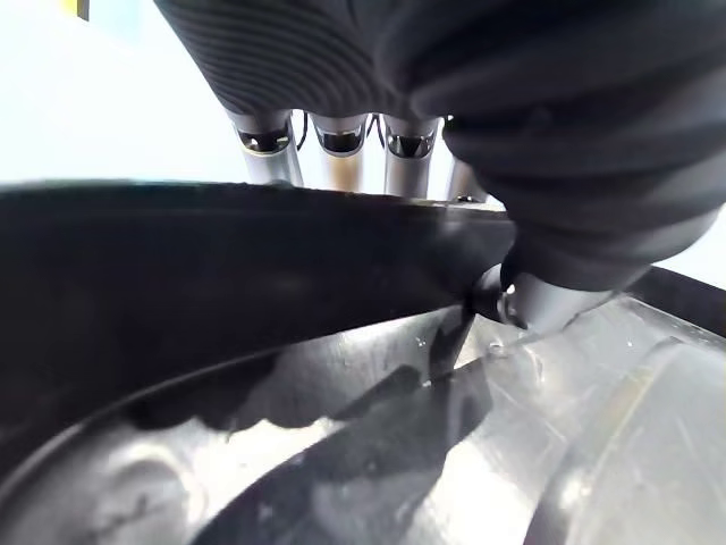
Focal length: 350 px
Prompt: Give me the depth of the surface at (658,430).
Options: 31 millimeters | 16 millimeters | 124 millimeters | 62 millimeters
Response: 124 millimeters

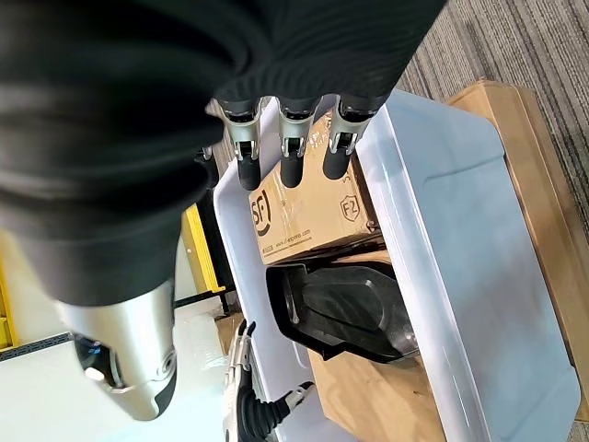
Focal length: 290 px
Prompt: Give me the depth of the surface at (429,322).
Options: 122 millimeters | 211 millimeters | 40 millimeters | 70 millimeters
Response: 211 millimeters

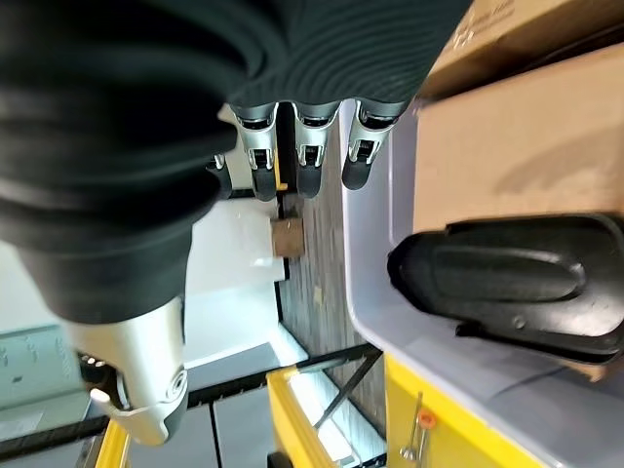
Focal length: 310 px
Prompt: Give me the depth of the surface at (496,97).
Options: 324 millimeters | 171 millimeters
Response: 324 millimeters

